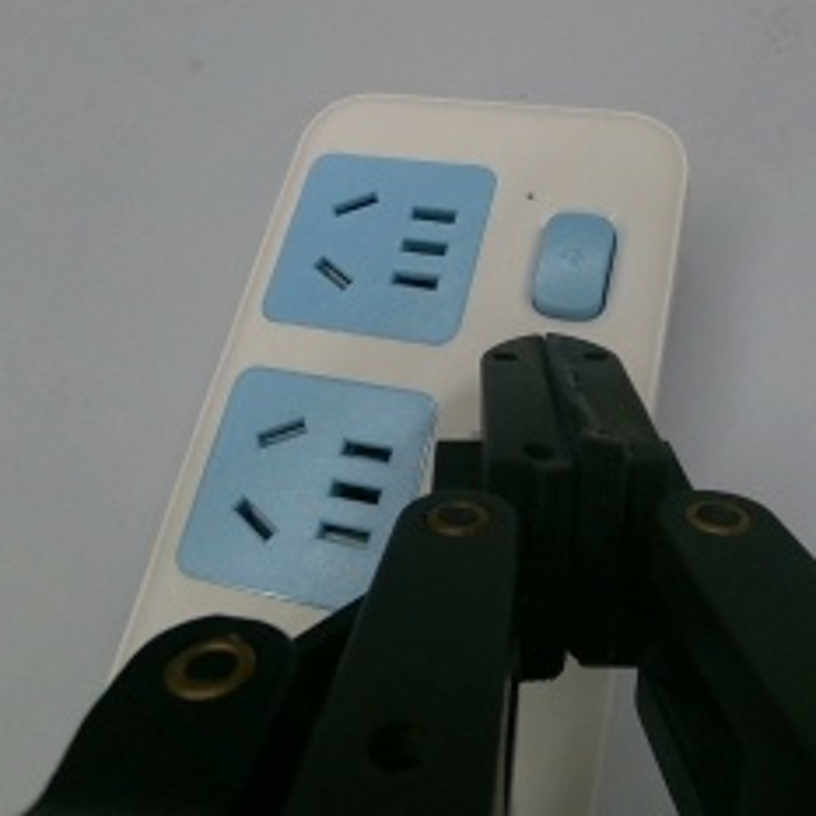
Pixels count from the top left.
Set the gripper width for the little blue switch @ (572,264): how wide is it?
I'd say 1.2 cm.
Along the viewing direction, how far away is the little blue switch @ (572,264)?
About 12.2 cm.
